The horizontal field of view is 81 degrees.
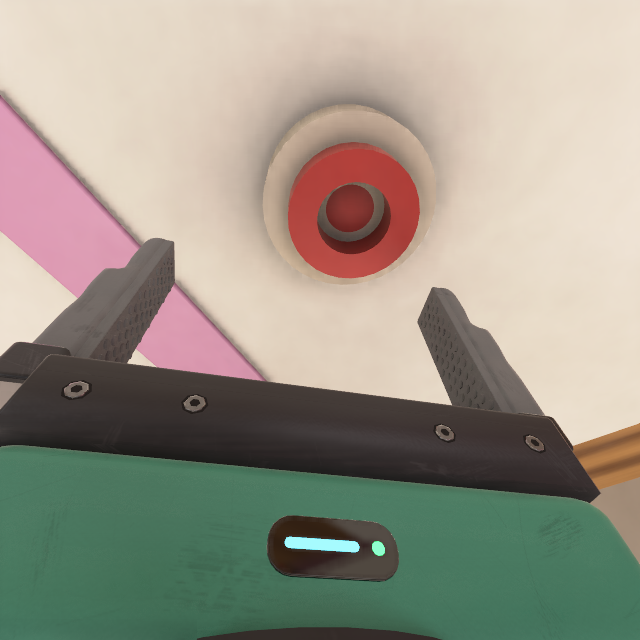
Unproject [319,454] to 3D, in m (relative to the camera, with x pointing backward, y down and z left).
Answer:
(-0.067, 0.024, 0.000)

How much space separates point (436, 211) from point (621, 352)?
0.212 m

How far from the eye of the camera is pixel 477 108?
19.5 cm

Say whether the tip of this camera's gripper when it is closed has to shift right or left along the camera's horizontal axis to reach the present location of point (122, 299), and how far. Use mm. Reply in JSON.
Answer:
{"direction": "left", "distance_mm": 53}

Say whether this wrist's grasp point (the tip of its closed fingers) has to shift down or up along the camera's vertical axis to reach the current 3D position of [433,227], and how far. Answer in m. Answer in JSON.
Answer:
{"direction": "up", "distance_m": 0.042}

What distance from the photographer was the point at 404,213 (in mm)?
180

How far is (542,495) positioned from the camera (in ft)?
0.235

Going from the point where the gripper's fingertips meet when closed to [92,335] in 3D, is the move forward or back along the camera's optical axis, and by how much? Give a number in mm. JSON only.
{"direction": "back", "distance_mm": 66}

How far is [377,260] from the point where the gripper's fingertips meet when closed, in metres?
0.049

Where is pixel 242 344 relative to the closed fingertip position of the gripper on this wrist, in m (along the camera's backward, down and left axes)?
(-0.112, 0.034, 0.051)

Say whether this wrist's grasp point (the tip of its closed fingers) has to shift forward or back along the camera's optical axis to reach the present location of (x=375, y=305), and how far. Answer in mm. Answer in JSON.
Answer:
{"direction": "forward", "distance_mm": 99}

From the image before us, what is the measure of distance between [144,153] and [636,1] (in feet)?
0.817

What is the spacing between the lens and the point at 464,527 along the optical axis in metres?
0.060

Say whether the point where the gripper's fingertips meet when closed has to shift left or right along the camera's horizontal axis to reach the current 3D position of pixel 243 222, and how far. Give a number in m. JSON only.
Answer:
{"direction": "left", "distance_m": 0.039}

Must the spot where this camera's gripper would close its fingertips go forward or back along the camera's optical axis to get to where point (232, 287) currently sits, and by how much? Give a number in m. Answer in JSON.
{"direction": "forward", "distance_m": 0.084}

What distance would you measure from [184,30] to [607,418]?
44.2 centimetres

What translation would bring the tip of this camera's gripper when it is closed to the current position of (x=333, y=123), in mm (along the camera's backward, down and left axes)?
(-6, -74, -13)

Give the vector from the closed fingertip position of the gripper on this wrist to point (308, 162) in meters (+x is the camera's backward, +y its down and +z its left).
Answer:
(-0.013, -0.059, -0.001)

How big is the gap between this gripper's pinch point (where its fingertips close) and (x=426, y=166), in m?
0.086

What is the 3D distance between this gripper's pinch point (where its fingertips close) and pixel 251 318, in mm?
109
